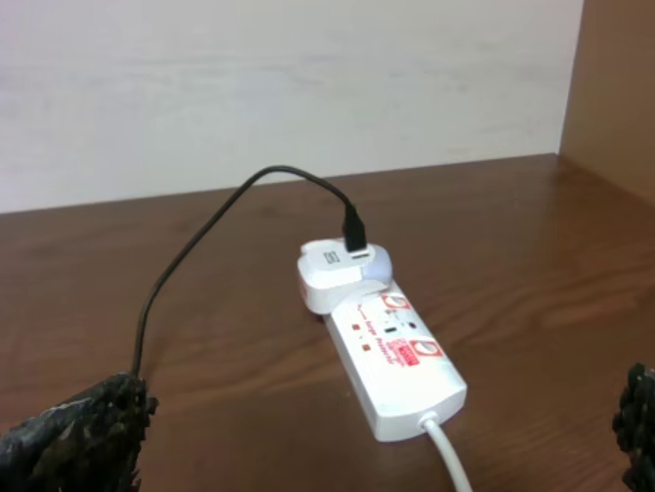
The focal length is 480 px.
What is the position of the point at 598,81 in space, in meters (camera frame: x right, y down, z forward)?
(0.363, -0.220, 0.604)

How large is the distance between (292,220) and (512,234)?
241mm

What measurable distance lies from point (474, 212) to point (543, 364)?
0.25 m

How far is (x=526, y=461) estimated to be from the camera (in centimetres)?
26.3

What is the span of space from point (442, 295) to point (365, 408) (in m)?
0.15

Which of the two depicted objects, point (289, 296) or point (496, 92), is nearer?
point (289, 296)

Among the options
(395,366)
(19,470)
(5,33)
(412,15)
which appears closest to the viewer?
(19,470)

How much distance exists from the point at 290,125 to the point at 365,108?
0.324 ft

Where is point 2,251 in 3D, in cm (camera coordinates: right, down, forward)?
(-31.9, 0.5, 50.0)

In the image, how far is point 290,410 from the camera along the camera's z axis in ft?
1.01

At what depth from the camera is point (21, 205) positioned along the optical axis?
567mm

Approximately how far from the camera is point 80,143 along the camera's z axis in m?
0.55

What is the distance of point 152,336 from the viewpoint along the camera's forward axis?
0.38m

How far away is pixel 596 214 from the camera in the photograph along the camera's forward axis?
527 millimetres

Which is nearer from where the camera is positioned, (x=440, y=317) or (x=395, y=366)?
(x=395, y=366)

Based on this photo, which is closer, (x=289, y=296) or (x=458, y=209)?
(x=289, y=296)

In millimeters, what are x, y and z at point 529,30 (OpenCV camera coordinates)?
(269, -288, 610)

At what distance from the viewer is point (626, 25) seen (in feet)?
1.79

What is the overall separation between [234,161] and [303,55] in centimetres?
15.2

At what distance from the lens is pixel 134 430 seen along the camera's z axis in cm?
9.3

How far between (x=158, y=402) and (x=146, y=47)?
1.247 ft

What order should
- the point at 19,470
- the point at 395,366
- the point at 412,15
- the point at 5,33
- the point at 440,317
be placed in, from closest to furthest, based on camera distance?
1. the point at 19,470
2. the point at 395,366
3. the point at 440,317
4. the point at 5,33
5. the point at 412,15

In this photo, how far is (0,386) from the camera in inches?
13.40
